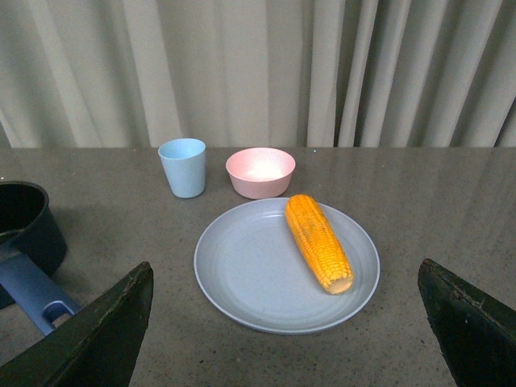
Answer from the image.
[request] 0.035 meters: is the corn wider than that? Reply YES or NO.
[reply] YES.
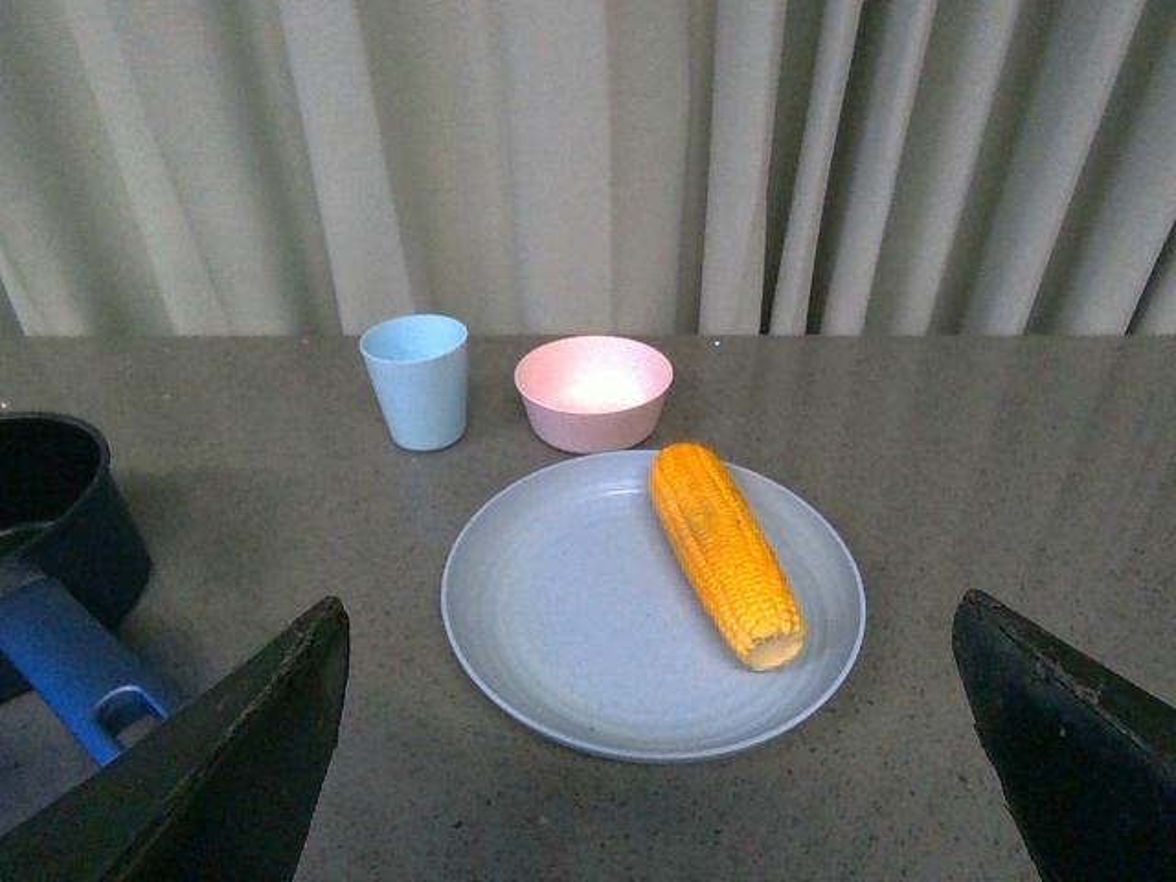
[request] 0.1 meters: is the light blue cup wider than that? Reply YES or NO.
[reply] NO.
